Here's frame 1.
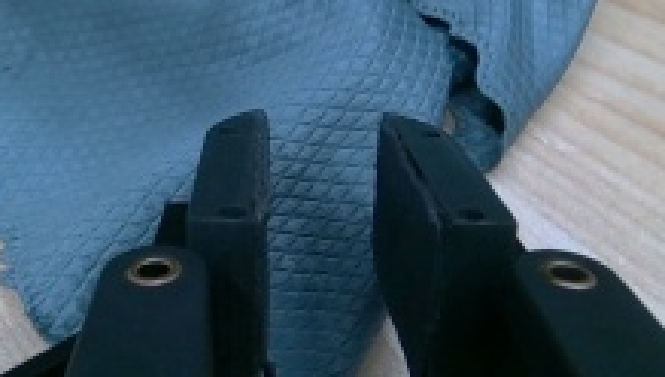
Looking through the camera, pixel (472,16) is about 12 cm away.
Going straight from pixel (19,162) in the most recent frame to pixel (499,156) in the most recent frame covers 8 cm.
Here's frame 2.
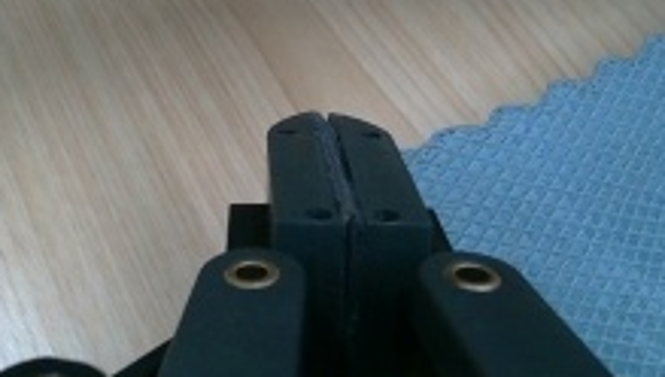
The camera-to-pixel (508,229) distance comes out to 13 cm.
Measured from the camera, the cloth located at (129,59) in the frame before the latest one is 12 cm away.
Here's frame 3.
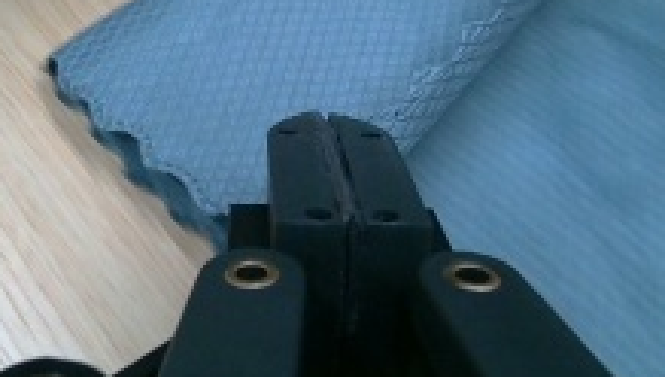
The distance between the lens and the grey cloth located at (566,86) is 15 cm.
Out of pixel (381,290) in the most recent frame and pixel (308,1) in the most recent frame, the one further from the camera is pixel (308,1) in the most recent frame.
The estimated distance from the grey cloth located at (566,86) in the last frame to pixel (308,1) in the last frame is 6 cm.
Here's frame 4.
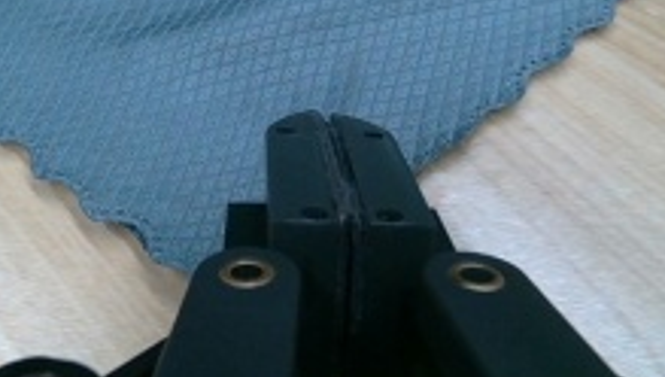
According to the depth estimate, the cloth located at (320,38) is 12 cm from the camera.
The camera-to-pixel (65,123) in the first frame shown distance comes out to 11 cm.
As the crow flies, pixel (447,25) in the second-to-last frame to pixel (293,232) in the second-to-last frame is 7 cm.
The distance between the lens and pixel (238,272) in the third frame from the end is 7 cm.
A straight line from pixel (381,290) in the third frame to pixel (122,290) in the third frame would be 6 cm long.
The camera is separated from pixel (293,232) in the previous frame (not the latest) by 8 cm.
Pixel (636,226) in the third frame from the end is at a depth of 15 cm.
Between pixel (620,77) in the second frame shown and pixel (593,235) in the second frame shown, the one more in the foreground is pixel (593,235) in the second frame shown.
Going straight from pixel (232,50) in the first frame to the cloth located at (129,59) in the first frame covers 2 cm.
